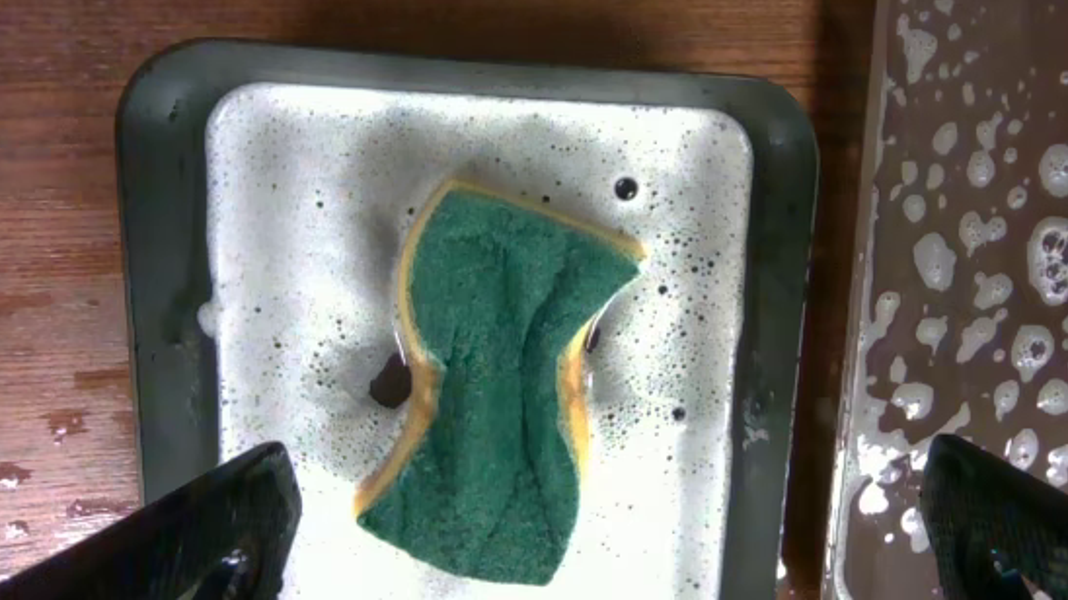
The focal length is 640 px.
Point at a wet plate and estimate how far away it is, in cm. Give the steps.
Position in the image: (328, 158)
Edge pixels: (172, 312), (796, 357)
Size in the image = √((796 − 172)² + (357 − 312)²) = 626 px
Actual size ≈ 19.7 cm
Distance from the camera = focal length × actual size / size in the image = 640 × 19.7 / 626 = 20.1 cm
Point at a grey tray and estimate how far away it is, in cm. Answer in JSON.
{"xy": [186, 80], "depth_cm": 16.8}
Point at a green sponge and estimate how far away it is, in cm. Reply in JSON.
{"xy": [515, 271], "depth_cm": 18.5}
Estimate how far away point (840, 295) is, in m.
0.241
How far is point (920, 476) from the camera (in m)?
0.259
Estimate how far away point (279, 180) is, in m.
0.196
